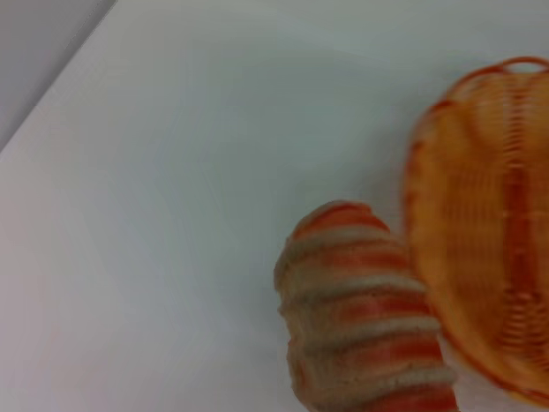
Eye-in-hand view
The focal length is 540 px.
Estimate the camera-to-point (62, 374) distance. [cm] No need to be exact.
Around 31 centimetres.
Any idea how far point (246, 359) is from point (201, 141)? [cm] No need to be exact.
About 15 centimetres apart.
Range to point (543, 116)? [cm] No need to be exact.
Roughly 31 centimetres.
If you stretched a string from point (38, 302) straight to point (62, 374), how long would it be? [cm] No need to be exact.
It's about 5 centimetres.
